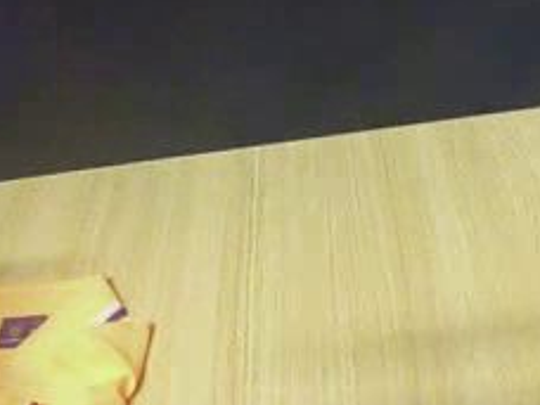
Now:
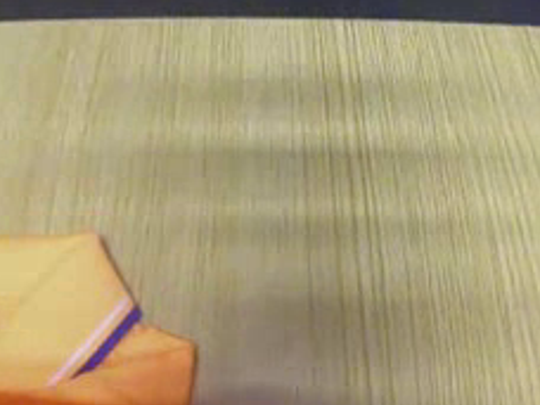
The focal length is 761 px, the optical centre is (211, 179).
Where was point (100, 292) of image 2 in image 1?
[103, 301]
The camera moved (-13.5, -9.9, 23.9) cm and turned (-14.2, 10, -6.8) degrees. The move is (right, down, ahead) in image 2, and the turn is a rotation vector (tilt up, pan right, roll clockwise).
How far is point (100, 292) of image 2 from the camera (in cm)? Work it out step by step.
In image 1: (103, 301)
Lens distortion: too large to triangulate
Depth ≈ 30.6 cm
